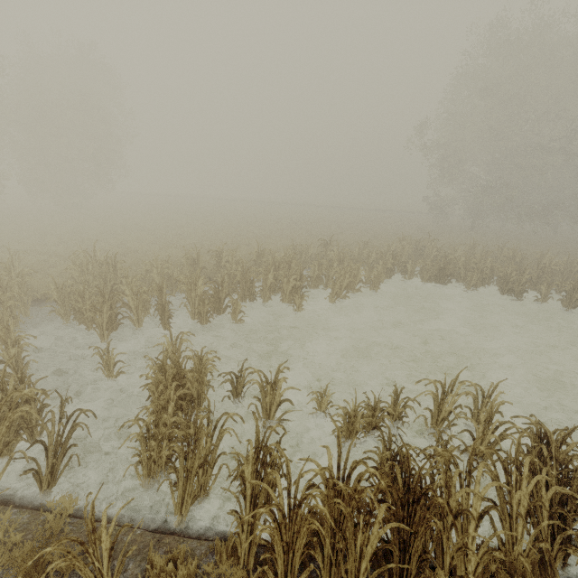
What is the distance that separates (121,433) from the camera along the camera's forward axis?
6.03 meters

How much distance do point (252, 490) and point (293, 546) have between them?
804 mm

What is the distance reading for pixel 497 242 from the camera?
2441cm

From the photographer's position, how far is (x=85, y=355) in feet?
26.9

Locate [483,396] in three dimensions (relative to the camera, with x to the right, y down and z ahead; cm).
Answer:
(407, 224, 604)

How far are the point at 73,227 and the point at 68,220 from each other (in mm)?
5132

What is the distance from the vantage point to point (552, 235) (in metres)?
31.0

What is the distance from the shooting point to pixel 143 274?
11.8 m

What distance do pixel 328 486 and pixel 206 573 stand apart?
1.86 m

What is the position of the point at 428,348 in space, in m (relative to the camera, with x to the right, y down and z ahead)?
(4.94, 2.09, 10.23)

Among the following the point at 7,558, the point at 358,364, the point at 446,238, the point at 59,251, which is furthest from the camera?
the point at 446,238

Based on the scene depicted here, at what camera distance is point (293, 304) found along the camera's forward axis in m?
12.3

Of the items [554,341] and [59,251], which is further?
[59,251]

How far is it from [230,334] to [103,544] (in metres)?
7.03

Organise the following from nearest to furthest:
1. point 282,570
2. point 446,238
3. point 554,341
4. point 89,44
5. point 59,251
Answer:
point 282,570 → point 554,341 → point 59,251 → point 446,238 → point 89,44

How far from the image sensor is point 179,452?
4500 millimetres

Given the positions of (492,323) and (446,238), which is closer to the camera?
(492,323)

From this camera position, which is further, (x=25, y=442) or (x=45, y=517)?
(x=25, y=442)

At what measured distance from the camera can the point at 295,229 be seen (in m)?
26.2

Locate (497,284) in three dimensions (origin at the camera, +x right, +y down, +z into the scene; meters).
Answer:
(10.96, -0.21, 15.22)

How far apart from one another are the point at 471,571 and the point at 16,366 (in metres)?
9.29

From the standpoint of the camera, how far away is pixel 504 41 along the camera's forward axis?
66.2ft
